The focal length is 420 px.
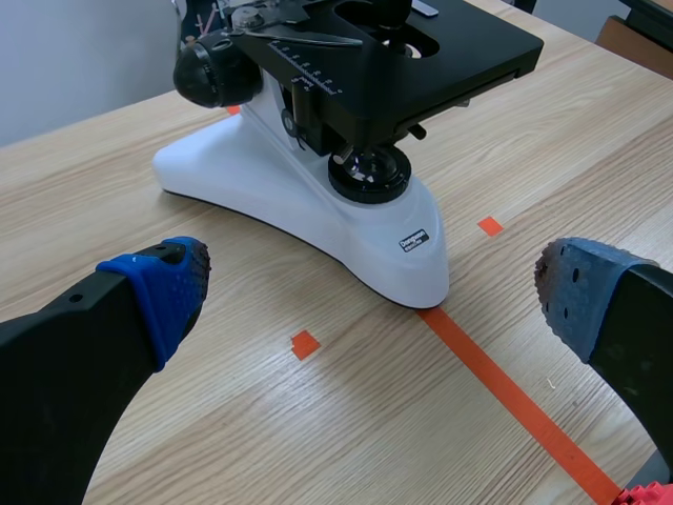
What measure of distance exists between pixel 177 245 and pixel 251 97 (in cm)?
24.8

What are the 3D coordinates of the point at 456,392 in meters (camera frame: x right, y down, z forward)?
(0.086, 0.098, 0.304)

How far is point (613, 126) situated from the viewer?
515 millimetres

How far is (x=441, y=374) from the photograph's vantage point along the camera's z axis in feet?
1.023

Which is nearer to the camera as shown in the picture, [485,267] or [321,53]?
[321,53]

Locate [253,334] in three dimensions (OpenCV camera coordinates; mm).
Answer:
(-68, 59, 327)

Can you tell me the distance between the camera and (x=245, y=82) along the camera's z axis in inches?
11.79

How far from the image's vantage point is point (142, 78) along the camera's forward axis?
1324 mm

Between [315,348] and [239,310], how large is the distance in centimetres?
7.2

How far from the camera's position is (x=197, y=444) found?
27.7 centimetres

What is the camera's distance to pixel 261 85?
31.3cm

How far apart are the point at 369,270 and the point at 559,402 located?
0.170 meters

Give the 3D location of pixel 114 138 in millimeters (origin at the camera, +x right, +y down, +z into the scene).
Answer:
(-259, -139, 469)

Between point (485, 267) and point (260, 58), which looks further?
point (485, 267)

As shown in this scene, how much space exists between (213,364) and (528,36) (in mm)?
303

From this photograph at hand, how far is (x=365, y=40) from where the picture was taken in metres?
0.234

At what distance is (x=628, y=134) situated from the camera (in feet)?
1.656

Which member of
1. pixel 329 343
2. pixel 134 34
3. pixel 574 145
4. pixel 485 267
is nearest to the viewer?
pixel 329 343

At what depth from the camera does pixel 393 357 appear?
31.9cm

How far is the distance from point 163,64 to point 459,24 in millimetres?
1373

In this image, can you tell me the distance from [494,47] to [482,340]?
0.690 ft

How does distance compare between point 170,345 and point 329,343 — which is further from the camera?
point 329,343

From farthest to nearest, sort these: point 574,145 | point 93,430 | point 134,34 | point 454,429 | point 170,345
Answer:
point 134,34, point 574,145, point 454,429, point 170,345, point 93,430
